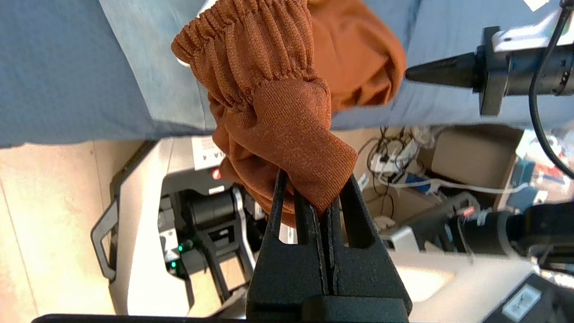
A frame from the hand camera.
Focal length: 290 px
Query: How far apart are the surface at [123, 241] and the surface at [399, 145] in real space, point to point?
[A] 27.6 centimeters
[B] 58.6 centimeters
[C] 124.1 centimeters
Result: C
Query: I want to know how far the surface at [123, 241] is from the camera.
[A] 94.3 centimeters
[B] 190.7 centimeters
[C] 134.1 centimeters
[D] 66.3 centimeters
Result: D
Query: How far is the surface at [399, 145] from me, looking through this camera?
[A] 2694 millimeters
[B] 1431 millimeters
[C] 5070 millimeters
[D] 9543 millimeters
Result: B
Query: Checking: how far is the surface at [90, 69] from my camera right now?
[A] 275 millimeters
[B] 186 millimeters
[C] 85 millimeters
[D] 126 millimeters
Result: A
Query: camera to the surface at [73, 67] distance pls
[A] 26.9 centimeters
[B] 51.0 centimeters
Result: A
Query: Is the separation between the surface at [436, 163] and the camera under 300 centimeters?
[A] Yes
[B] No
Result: A
